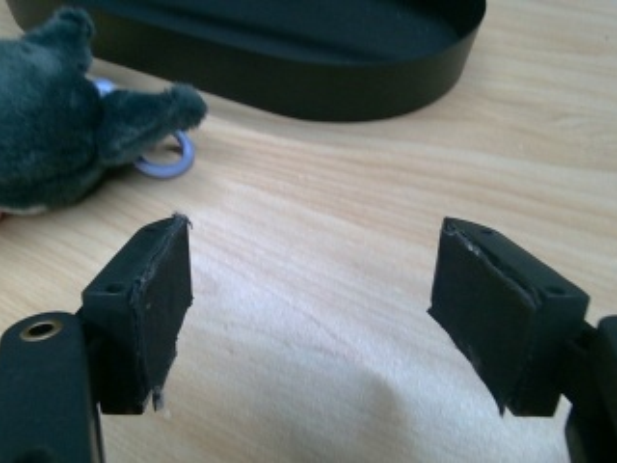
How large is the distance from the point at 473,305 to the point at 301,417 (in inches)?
2.29

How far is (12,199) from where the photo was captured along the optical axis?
135mm

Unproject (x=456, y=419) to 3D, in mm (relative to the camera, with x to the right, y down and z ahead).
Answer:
(40, 52, 118)

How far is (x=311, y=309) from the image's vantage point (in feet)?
0.448

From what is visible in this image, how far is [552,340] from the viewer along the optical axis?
0.071 meters

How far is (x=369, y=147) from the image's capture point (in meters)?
0.187

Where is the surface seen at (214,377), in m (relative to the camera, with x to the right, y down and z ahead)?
(-0.027, 0.042, 0.121)

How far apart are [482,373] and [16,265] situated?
0.484 feet

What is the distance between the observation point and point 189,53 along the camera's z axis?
0.193 m

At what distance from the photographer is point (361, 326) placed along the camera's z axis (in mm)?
134

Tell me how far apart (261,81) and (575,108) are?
6.08 inches

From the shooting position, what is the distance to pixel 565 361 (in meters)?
0.071

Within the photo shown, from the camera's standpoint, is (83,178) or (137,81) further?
(137,81)

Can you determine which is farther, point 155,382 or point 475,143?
point 475,143

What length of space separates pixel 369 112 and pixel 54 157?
0.429ft

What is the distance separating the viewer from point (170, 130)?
0.153 metres
